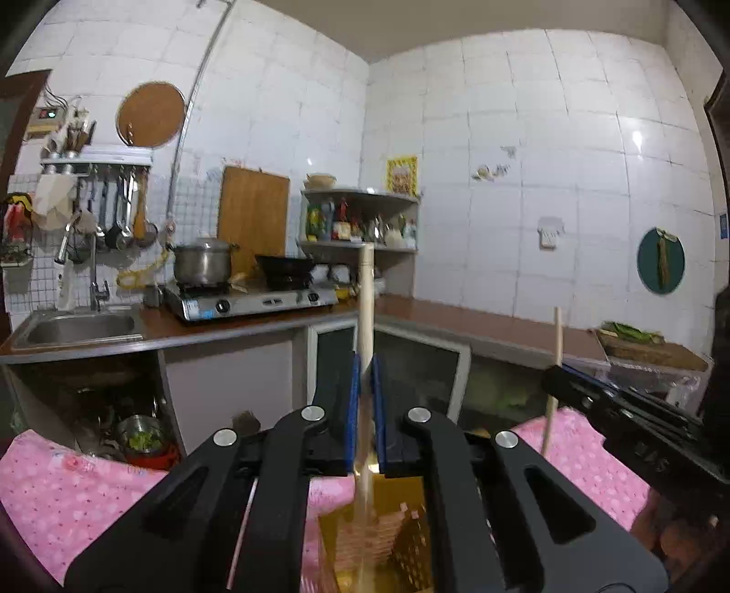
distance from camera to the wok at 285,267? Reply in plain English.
I'd say 122 cm.
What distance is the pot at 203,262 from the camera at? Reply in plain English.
About 90 cm from the camera.
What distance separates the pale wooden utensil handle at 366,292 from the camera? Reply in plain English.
Its depth is about 14 cm.
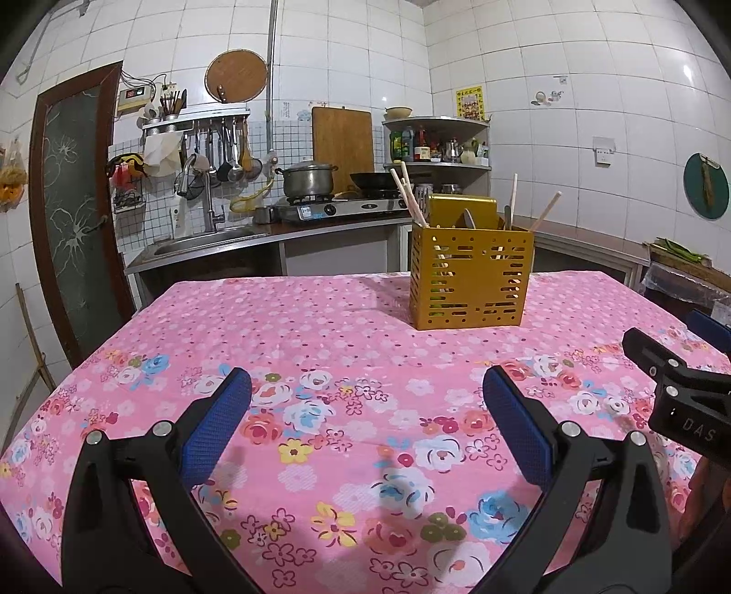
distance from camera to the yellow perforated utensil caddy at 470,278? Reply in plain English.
I'd say 33 cm.
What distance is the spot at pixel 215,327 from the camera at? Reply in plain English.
About 35 cm from the camera.
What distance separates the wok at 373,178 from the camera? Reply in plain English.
Its depth is about 141 cm.
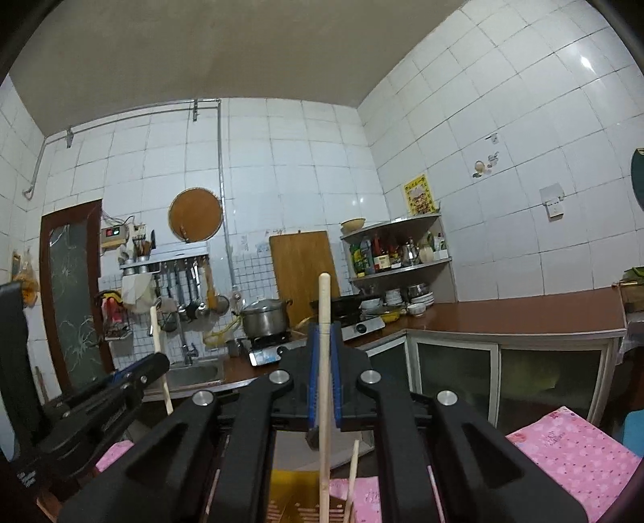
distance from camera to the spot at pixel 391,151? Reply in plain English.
I'd say 190 cm.
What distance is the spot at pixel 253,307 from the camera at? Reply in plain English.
About 116 cm from the camera.
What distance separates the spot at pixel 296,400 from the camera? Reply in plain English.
Its depth is about 7 cm.
